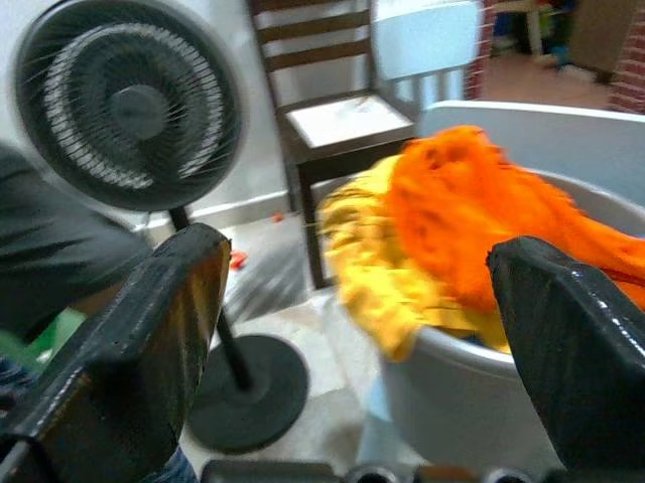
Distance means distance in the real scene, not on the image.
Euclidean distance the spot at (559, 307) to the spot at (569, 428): 2 centimetres.
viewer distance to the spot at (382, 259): 42 centimetres.
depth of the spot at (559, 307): 7 centimetres.
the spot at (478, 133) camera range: 43 centimetres.
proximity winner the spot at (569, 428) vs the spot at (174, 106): The spot at (569, 428).
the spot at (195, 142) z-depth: 54 centimetres.
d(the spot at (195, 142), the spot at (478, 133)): 35 centimetres.
